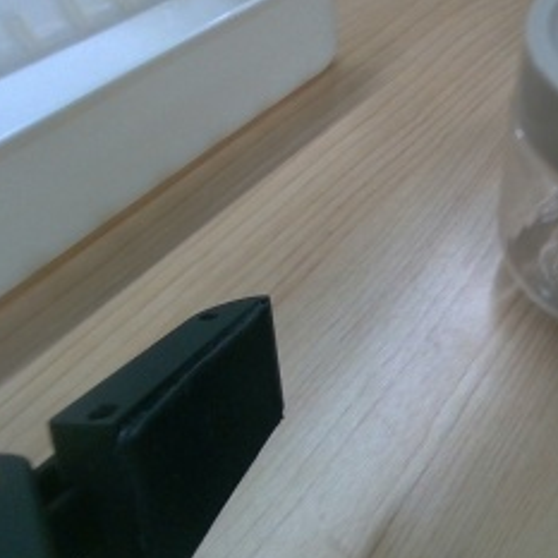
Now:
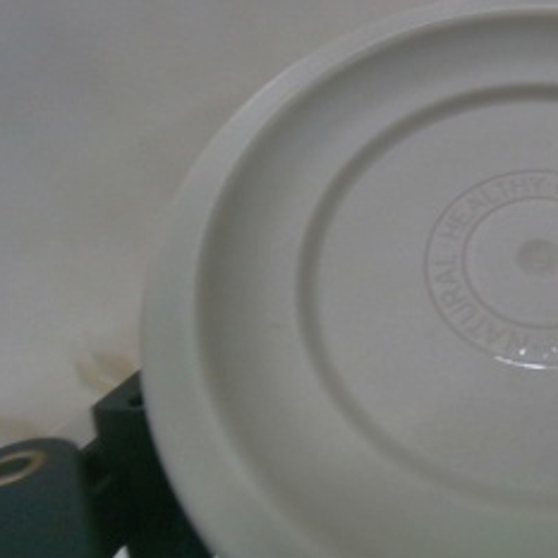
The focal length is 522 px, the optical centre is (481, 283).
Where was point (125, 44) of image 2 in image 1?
out of view
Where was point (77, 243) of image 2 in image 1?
out of view
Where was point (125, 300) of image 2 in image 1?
out of view
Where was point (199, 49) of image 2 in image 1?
out of view
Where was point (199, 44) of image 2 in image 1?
out of view
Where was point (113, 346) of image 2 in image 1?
out of view
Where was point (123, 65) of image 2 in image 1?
out of view
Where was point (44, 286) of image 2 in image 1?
out of view
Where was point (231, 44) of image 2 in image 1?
out of view
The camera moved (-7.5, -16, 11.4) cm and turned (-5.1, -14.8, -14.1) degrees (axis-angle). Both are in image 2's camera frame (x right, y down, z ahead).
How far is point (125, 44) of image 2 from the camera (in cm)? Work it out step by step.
Same point in image 1: out of view, so can't triangulate
Estimated depth ~ 9.1 cm
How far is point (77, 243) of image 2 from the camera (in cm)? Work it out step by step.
Same point in image 1: out of view, so can't triangulate
Estimated depth ~ 10.7 cm
